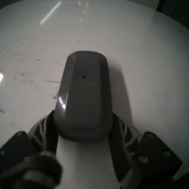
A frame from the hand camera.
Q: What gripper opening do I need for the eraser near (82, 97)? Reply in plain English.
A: About 6.0 cm across.
